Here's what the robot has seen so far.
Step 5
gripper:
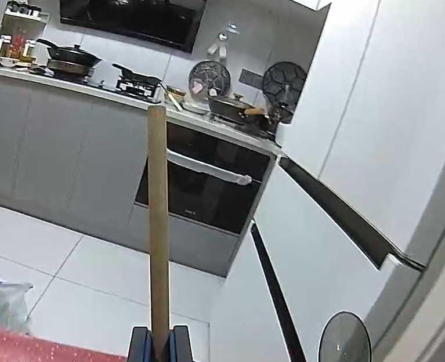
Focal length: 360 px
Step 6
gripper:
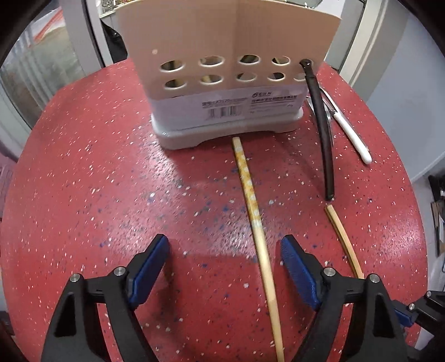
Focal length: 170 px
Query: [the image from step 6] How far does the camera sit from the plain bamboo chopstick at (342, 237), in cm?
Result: Roughly 12.1 centimeters.
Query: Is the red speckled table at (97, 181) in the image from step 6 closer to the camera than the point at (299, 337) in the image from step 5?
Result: Yep.
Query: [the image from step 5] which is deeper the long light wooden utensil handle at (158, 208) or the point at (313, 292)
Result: The point at (313, 292).
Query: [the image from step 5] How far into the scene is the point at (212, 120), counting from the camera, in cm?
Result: Roughly 194.1 centimeters.
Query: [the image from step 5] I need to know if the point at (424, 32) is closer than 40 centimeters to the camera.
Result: Nope.
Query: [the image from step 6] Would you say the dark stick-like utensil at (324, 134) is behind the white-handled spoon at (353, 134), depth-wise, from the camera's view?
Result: Nope.
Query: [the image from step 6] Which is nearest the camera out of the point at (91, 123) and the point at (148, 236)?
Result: The point at (148, 236).
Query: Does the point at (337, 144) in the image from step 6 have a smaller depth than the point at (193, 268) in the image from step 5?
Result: Yep.
